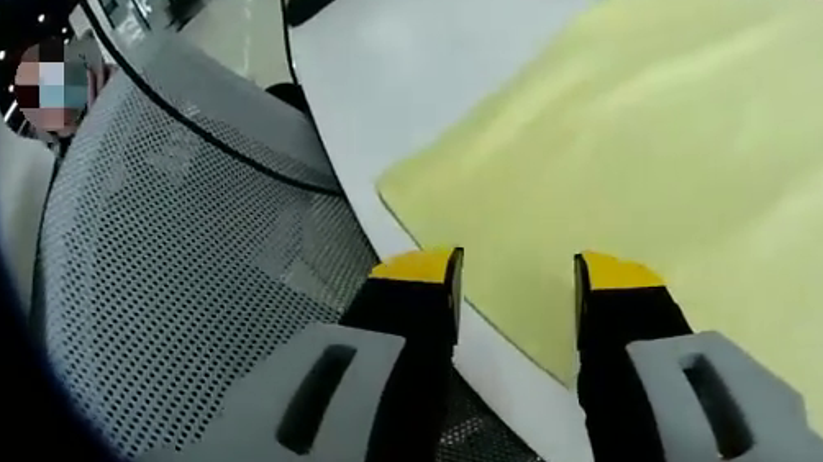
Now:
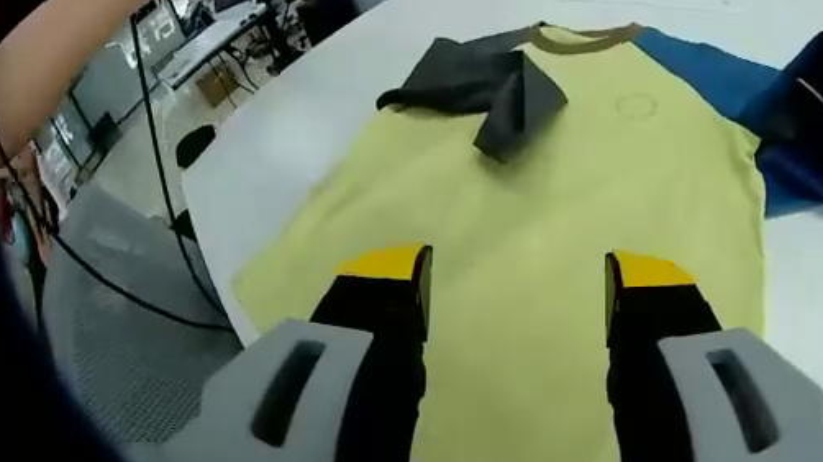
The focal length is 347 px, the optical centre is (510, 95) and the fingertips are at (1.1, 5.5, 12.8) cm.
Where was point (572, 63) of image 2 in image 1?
[806, 2]
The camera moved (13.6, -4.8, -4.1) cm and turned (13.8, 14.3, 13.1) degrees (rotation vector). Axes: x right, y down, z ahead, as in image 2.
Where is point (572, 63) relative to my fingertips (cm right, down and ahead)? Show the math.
Same point in image 1: (806, 2)
Lens distortion: too large to triangulate
Depth by eye ≈ 35.3 cm
Right of the camera ≈ 6.4 cm
Down from the camera ≈ -3.4 cm
From the fingertips = (right, down, depth) - fingertips = (6.4, -3.4, 35.3) - (1.1, 5.5, 12.8) = (5.3, -8.9, 22.5) cm
Would closing now pinch that exact spot? no
